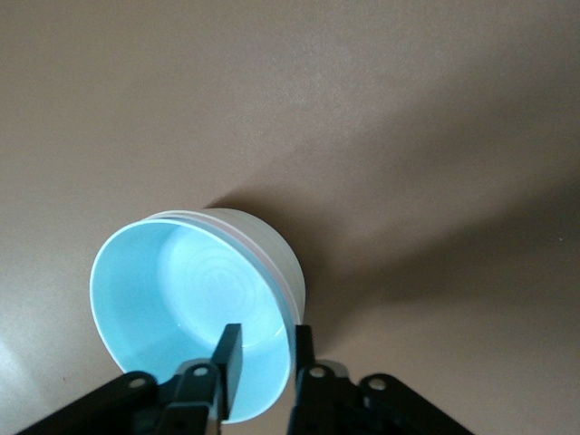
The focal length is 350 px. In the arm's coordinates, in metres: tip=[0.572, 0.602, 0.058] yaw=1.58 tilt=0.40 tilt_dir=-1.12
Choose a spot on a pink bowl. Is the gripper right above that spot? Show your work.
Pink bowl: at (284, 282)
Spot straight below the gripper: (307, 290)
Offset right in the image ≈ 0.004 m
Offset up in the image ≈ 0.028 m
Image right, in the arm's axes = (cos(yaw), sin(yaw)) = (cos(1.58), sin(1.58)) = (-0.009, 1.000)
Image up, in the arm's axes = (-sin(yaw), cos(yaw)) = (-1.000, -0.009)
Move = offset right * image right + offset up * image up = 0.004 * (-0.009, 1.000) + 0.028 * (-1.000, -0.009) = (-0.028, 0.004) m
New position = tip + move = (0.572, 0.602) + (-0.028, 0.004) = (0.544, 0.606) m
Length of the move = sqrt((-0.028)^2 + 0.004^2) = 0.028 m
Lined up (within 0.02 m)? 0.028 >= 0.02, so no
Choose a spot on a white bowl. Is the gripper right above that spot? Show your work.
White bowl: at (265, 238)
Spot straight below the gripper: (307, 290)
Offset right in the image ≈ -0.014 m
Offset up in the image ≈ 0.041 m
Image right, in the arm's axes = (cos(yaw), sin(yaw)) = (cos(1.58), sin(1.58)) = (-0.009, 1.000)
Image up, in the arm's axes = (-sin(yaw), cos(yaw)) = (-1.000, -0.009)
Move = offset right * image right + offset up * image up = -0.014 * (-0.009, 1.000) + 0.041 * (-1.000, -0.009) = (-0.041, -0.014) m
New position = tip + move = (0.572, 0.602) + (-0.041, -0.014) = (0.531, 0.588) m
Length of the move = sqrt((-0.041)^2 + (-0.014)^2) = 0.043 m
Lined up (within 0.02 m)? 0.043 >= 0.02, so no
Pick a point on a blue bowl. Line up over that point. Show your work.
Blue bowl: at (181, 298)
Spot straight below the gripper: (307, 290)
Offset right in the image ≈ -0.077 m
Offset up in the image ≈ -0.009 m
Image right, in the arm's axes = (cos(yaw), sin(yaw)) = (cos(1.58), sin(1.58)) = (-0.009, 1.000)
Image up, in the arm's axes = (-sin(yaw), cos(yaw)) = (-1.000, -0.009)
Move = offset right * image right + offset up * image up = -0.077 * (-0.009, 1.000) + (-0.009) * (-1.000, -0.009) = (0.010, -0.077) m
New position = tip + move = (0.572, 0.602) + (0.010, -0.077) = (0.582, 0.525) m
Length of the move = sqrt(0.010^2 + (-0.077)^2) = 0.078 m
Lined up already (within 0.02 m)? 0.078 >= 0.02, so no
